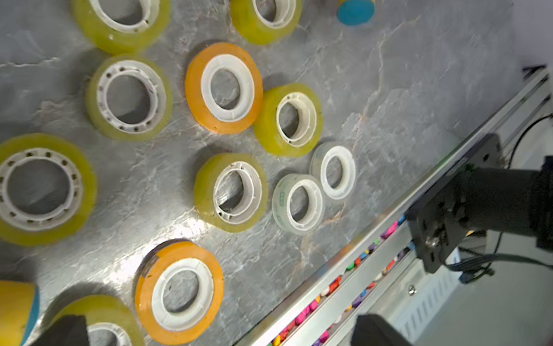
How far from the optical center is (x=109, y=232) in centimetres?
16.3

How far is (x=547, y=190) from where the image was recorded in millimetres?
335

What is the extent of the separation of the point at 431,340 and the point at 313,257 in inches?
7.84

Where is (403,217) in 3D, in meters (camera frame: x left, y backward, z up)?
(-0.119, -0.346, -0.039)

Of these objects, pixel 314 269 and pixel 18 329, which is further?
pixel 314 269

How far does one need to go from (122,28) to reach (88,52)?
23 millimetres

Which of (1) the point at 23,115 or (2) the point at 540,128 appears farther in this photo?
(2) the point at 540,128

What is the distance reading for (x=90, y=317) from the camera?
148 mm

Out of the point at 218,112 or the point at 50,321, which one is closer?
the point at 50,321

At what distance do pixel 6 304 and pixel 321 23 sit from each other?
25.9 cm

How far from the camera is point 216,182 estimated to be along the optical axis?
0.18 m

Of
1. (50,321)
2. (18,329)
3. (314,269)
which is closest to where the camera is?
(18,329)

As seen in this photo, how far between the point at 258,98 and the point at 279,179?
0.06m

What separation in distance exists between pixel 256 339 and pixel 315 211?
95 millimetres

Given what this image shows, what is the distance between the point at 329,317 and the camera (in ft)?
0.93

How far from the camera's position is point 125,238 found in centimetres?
16.9

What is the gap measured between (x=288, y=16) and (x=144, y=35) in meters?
0.10

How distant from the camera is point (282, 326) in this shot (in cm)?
25.2

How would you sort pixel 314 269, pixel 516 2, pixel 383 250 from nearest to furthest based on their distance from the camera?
pixel 314 269 < pixel 383 250 < pixel 516 2

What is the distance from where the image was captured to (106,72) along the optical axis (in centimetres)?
14.2

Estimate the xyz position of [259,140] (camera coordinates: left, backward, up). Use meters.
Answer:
(0.013, -0.224, 0.021)

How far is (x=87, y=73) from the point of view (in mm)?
150

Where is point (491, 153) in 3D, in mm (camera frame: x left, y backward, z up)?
(-246, -433, 24)
